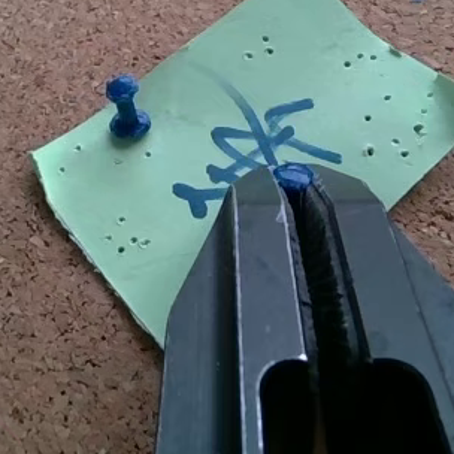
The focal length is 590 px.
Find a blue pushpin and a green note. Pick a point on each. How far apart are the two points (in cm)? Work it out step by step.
Blue pushpin: at (130, 123), depth ~ 11.3 cm
Green note: at (287, 70), depth ~ 12.0 cm
Gap across the image ~ 3.3 cm
Depth gap = 12.0 - 11.3 = 0.7 cm
Straight-line distance = sqrt(gap across the image**2 + depth gap**2) = sqrt(3.3**2 + 0.7**2) = 3.4 cm
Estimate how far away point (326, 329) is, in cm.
6.5
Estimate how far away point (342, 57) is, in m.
0.120
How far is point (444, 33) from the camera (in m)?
0.123
